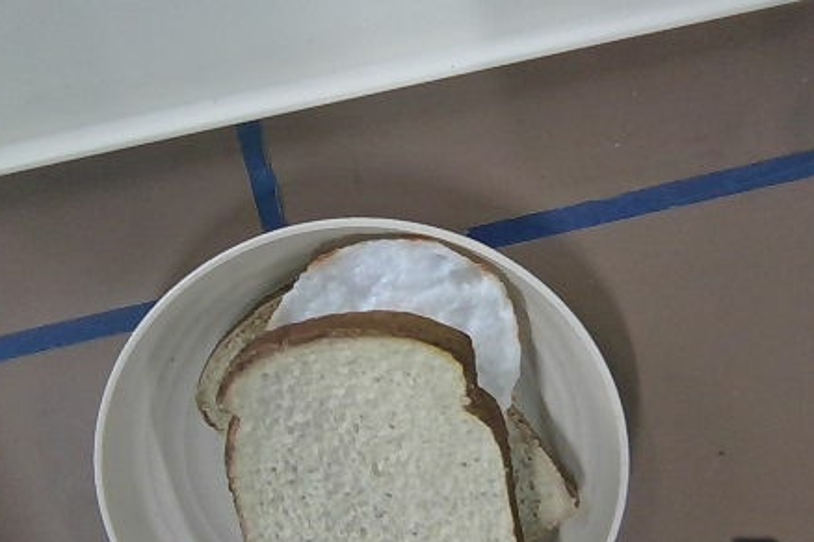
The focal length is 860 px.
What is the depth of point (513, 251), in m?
0.33
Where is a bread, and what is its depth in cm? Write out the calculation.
Pixel: (368, 464)
Edge pixels: (238, 513), (505, 447)
Apparent size = √((505 - 238)² + (513 - 447)²) = 275 px
Physical size ≈ 10.2 cm
Depth = focal length × physical size / apparent size = 860 × 10.2 / 275 = 31.9 cm
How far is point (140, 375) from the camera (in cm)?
32.0
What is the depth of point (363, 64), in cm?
31.0
